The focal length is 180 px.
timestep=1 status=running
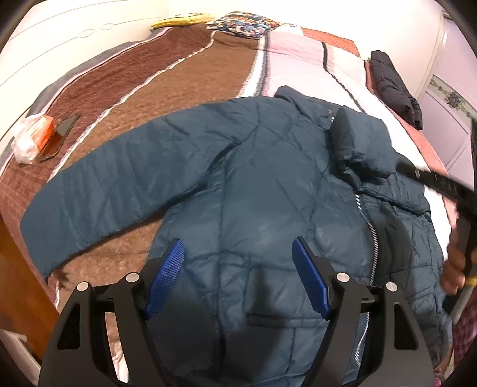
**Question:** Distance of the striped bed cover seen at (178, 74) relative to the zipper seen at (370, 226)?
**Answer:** Roughly 59.1 cm

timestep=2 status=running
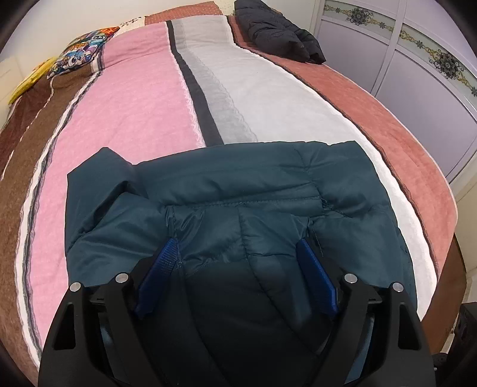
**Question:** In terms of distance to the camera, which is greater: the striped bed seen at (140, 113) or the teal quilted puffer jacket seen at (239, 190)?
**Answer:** The striped bed

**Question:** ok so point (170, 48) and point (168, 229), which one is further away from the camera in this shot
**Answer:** Point (170, 48)

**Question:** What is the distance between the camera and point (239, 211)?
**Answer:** Roughly 13.8 cm

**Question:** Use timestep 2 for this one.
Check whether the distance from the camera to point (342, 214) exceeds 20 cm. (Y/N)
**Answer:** N

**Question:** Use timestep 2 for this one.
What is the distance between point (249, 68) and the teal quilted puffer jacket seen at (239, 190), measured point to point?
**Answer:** Roughly 50.4 cm

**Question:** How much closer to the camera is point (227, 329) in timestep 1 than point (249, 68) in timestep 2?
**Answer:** 34.3 cm

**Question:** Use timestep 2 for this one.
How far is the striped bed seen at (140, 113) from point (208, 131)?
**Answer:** Roughly 15.8 cm

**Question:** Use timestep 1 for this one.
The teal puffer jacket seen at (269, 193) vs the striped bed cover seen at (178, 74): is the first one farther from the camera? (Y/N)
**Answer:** N

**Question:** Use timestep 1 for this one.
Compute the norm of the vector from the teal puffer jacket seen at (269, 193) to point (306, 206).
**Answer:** Roughly 4.8 cm

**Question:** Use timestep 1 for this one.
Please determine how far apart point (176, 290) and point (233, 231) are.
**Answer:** Roughly 7.8 cm

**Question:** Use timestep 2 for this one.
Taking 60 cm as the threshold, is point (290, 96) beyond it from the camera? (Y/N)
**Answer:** N

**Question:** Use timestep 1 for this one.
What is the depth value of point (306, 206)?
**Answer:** Roughly 20.7 cm

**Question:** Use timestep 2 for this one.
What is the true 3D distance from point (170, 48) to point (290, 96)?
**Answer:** Roughly 69.7 cm

